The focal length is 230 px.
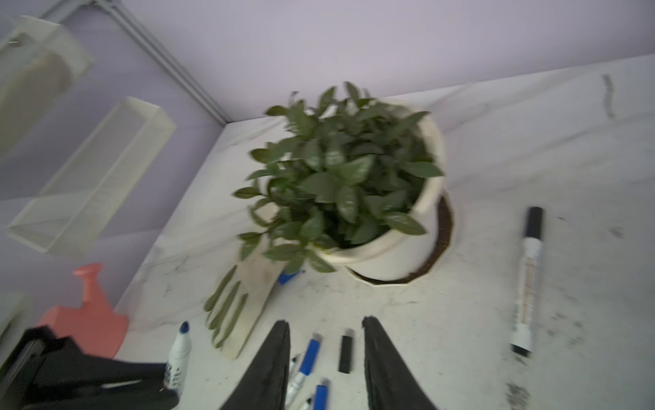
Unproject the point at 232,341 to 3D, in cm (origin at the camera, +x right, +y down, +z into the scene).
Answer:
(-13.3, 19.6, 33.7)

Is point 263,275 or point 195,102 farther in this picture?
point 195,102

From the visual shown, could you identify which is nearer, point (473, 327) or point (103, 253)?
point (473, 327)

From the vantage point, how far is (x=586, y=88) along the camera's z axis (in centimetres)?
28.1

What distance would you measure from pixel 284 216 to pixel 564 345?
0.844 feet

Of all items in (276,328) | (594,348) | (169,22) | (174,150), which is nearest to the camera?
(276,328)

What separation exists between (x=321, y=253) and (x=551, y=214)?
25.1 centimetres

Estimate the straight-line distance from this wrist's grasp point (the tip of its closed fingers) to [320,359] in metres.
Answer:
0.23

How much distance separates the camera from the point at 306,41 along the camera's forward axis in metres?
0.44

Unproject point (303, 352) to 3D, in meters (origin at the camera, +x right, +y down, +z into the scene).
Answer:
(-0.026, 0.184, 0.293)

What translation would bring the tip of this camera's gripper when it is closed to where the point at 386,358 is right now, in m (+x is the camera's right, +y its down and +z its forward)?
(0.020, -0.005, -0.025)

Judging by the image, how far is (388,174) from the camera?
0.17m

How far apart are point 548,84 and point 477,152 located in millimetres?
126

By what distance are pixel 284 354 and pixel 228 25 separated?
585mm

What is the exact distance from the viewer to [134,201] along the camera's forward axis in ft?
2.00

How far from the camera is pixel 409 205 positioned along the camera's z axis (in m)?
0.16

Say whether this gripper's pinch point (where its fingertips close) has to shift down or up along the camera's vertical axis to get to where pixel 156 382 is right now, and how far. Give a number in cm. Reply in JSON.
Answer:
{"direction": "down", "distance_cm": 7.5}

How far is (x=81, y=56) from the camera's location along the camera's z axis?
0.42m

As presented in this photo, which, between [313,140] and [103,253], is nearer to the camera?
[313,140]

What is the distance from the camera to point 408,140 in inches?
7.49

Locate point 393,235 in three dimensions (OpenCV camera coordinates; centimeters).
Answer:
(4.9, 2.4, 15.9)

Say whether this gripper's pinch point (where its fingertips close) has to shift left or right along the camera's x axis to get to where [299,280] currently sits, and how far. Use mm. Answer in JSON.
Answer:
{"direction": "left", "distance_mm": 34}

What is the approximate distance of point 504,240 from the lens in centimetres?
24.9

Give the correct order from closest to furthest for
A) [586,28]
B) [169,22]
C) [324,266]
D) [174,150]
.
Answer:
[324,266] < [586,28] < [169,22] < [174,150]

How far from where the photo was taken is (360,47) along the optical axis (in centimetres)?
40.7

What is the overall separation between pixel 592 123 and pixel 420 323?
0.29m

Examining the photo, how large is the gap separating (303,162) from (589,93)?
14.42 inches
